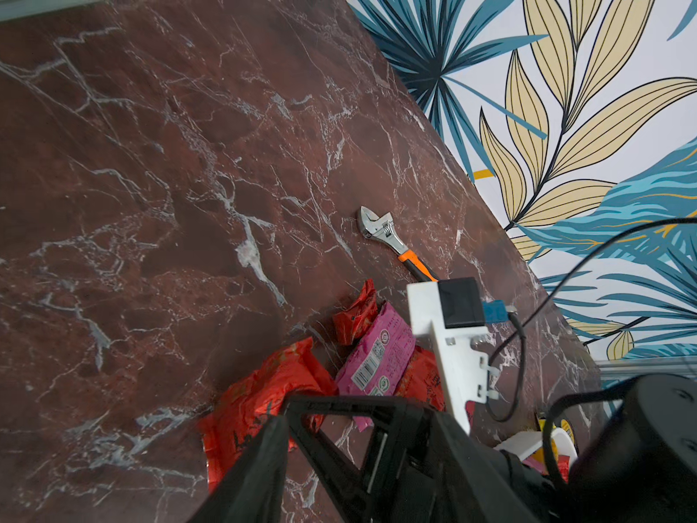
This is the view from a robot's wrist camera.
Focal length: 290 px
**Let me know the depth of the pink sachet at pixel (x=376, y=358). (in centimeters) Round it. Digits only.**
29

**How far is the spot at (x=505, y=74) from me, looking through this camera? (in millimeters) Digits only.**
494

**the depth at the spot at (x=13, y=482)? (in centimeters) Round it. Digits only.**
16

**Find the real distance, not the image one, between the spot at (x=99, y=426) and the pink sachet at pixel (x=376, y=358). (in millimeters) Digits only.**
211

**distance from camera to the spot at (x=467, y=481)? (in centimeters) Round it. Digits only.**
7

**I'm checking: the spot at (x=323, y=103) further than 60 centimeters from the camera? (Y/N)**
N

